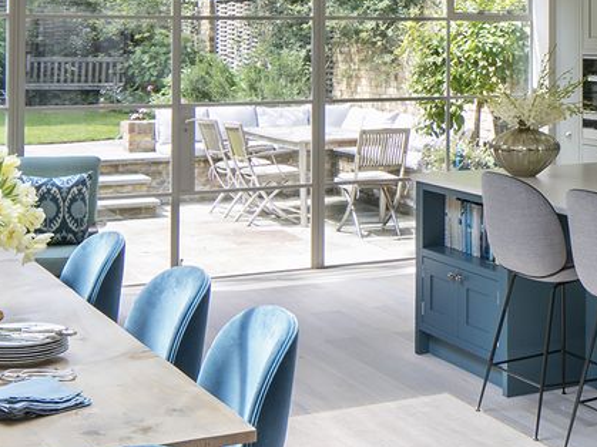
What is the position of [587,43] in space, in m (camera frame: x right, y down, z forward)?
(1.92, -1.21, 9.11)

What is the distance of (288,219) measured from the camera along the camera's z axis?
9.47 m

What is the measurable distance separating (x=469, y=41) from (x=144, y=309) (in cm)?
573

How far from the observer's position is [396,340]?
723 cm

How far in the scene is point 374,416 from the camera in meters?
5.79

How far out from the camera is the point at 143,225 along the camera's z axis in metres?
9.05

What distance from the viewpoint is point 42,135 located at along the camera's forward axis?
865cm

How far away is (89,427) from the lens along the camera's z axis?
303 cm

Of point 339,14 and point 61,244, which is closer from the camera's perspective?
point 61,244

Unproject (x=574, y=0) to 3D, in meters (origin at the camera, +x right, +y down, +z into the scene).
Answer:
(1.85, -1.50, 9.19)

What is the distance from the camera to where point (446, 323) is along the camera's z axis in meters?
6.60

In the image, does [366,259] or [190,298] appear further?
[366,259]

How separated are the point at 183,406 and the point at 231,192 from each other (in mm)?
6126

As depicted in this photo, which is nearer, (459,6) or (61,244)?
(61,244)

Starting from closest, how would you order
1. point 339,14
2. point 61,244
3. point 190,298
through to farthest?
point 190,298
point 61,244
point 339,14

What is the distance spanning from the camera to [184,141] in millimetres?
9033

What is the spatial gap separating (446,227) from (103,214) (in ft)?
9.85

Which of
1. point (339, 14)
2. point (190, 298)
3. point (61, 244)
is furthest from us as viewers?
point (339, 14)

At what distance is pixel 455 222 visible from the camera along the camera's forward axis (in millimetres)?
6522

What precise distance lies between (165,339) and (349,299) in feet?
13.9

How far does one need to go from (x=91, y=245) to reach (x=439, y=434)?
5.04 feet

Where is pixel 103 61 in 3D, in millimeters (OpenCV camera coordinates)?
(-1167, -975, 8753)

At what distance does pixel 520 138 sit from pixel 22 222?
2885 millimetres
